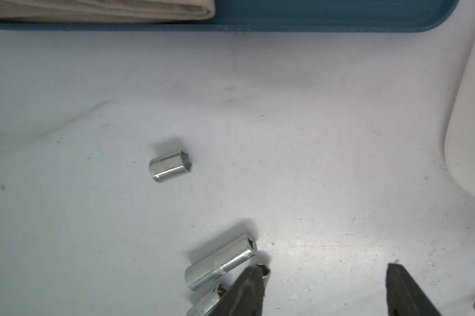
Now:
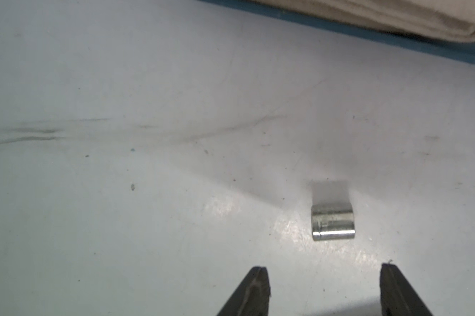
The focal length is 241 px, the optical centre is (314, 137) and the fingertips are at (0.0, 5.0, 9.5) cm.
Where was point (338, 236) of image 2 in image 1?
[172, 173]
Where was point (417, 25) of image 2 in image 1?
[168, 14]
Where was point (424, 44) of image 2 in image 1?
[189, 25]
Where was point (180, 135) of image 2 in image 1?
[32, 135]
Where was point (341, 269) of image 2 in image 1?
[200, 205]
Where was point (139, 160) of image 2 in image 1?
[2, 164]
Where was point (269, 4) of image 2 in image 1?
[62, 22]
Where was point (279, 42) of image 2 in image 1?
[91, 48]
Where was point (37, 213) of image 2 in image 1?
out of view
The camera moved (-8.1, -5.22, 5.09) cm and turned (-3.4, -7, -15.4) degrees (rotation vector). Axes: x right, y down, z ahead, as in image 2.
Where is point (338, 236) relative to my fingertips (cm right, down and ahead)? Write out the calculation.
Same point in image 1: (172, 173)
Lens distortion: small
With the camera's turn undone = (172, 173) rotated by (3.4, 7, 15.4) degrees = (207, 124)
Shift in x = 207 - 338 = -131 px
Pixels from centre = 207 - 314 = -107 px
Depth = (focal length · move right - pixels from centre · move ahead) / shift = (241 · (-8.1) - (-107) · 5.09) / (-131) = (-1952.1 - (-544.63)) / (-131) = -1407.47 / (-131) = 10.7 cm
Right of the camera ≈ 1.1 cm
Down from the camera ≈ 4.1 cm
From the fingertips = (right, down, depth) - fingertips = (1.1, 4.1, 10.7) - (0.0, 5.0, 9.5) = (1.1, -0.9, 1.2) cm
Between the fingers? maybe
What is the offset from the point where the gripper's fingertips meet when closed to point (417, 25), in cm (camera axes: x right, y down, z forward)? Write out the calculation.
Same point in image 1: (168, 14)
Lens distortion: small
With the camera's turn undone = (168, 14) rotated by (3.4, 7, 15.4) degrees = (239, -27)
Shift in x = 239 - 417 = -178 px
Pixels from centre = 239 - 314 = -75 px
Depth = (focal length · move right - pixels from centre · move ahead) / shift = (241 · (-8.1) - (-75) · 5.09) / (-178) = (-1952.1 - (-381.75)) / (-178) = -1570.35 / (-178) = 8.8 cm
Right of the camera ≈ 3.8 cm
Down from the camera ≈ -3.9 cm
From the fingertips = (right, down, depth) - fingertips = (3.8, -3.9, 8.8) - (0.0, 5.0, 9.5) = (3.8, -8.9, -0.7) cm
Between the fingers? no
